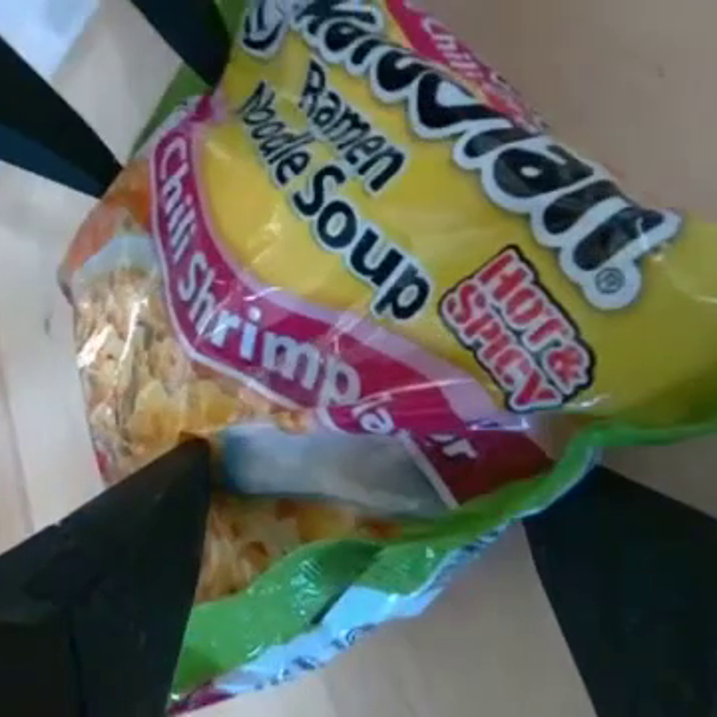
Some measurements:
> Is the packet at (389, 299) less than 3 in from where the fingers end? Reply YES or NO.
YES
